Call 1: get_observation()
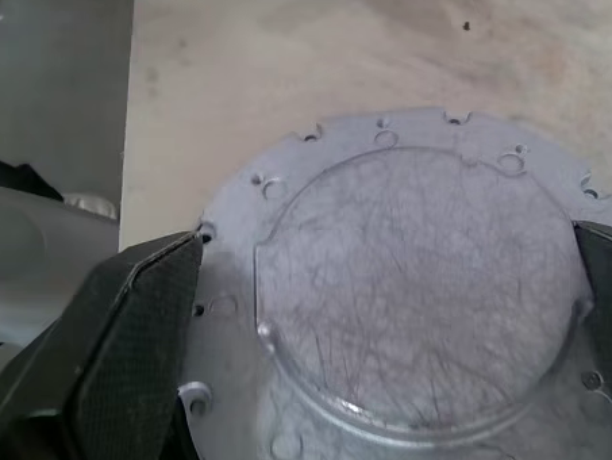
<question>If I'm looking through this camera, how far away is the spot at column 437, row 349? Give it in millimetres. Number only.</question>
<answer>87</answer>
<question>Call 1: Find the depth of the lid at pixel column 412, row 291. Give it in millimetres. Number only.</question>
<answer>93</answer>
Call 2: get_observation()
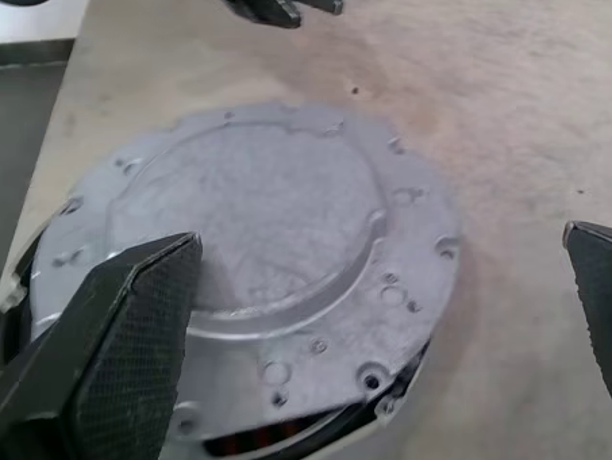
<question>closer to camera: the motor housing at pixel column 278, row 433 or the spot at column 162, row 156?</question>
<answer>motor housing at pixel column 278, row 433</answer>
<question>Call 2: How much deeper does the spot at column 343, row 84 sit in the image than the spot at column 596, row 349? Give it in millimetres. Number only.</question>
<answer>126</answer>
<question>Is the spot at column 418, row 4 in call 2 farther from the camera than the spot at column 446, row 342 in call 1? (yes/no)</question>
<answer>Yes</answer>
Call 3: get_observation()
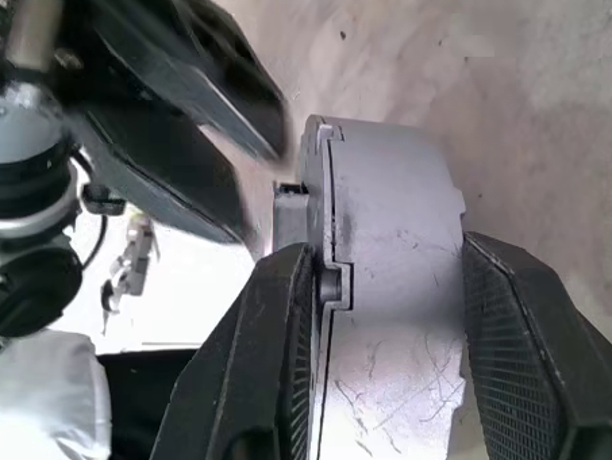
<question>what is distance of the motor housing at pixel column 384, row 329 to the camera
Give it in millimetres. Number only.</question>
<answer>91</answer>
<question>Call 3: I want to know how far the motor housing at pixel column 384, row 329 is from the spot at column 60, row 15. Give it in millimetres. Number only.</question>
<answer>104</answer>
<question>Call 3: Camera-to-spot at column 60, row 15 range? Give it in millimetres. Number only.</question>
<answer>126</answer>
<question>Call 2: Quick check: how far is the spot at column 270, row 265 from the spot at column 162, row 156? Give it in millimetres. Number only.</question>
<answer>41</answer>
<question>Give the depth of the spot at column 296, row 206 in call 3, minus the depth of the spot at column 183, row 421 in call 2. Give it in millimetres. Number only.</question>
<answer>29</answer>
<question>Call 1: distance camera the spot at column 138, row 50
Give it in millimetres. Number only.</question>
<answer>188</answer>
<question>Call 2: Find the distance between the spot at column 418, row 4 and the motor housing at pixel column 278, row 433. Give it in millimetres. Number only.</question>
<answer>228</answer>
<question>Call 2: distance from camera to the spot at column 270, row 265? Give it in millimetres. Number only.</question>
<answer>101</answer>
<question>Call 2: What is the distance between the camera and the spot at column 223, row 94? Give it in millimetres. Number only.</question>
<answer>211</answer>
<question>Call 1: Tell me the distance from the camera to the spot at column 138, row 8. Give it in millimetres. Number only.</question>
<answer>199</answer>
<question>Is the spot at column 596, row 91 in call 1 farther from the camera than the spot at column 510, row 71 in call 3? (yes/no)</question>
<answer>Yes</answer>
